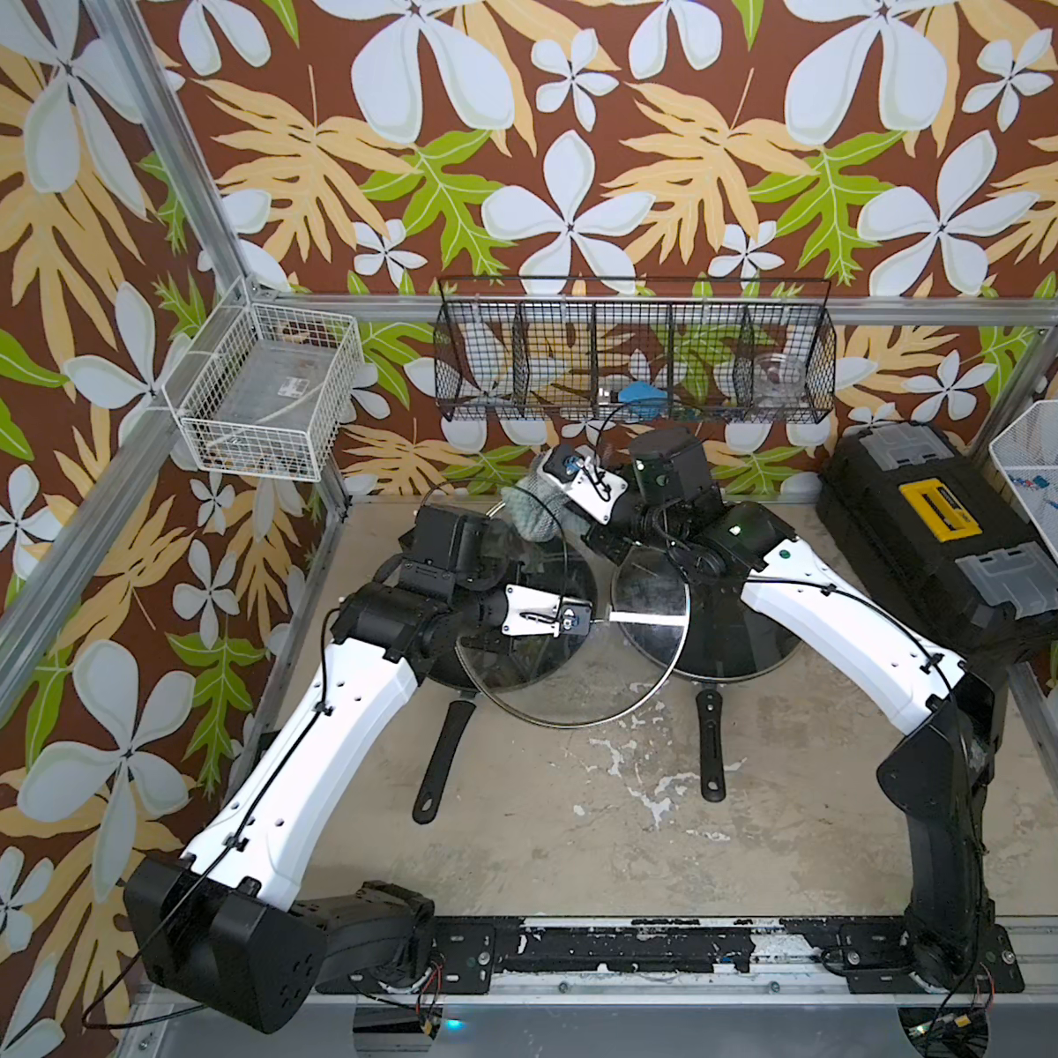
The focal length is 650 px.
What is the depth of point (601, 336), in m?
0.99
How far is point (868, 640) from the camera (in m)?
0.52
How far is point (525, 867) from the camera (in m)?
0.83
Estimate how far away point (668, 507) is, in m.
0.61
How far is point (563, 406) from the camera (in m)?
1.11
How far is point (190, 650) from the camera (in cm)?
83.4
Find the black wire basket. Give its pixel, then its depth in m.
(574, 347), 1.012 m
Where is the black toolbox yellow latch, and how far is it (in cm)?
(933, 529), 95.0 cm
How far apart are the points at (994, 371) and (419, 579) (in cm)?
99.1
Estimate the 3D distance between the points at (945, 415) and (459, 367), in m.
0.83
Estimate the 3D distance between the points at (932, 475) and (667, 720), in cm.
56.5
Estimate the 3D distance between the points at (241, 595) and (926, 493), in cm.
105.0
